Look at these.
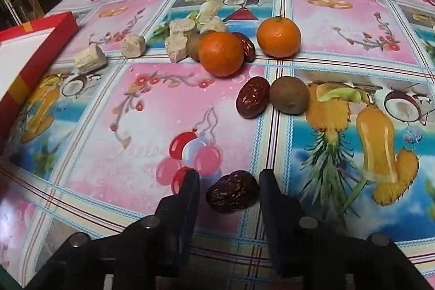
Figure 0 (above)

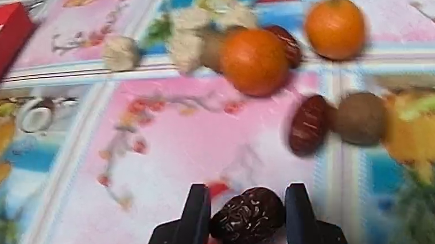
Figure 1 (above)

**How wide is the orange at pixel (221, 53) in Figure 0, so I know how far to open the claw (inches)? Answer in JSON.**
{"answer_in": 1.3}

